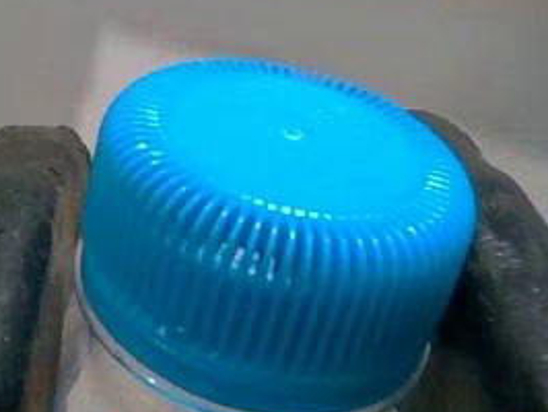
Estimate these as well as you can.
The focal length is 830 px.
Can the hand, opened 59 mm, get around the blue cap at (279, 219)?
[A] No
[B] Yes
B
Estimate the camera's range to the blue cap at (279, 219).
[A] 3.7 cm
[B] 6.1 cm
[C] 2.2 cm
B
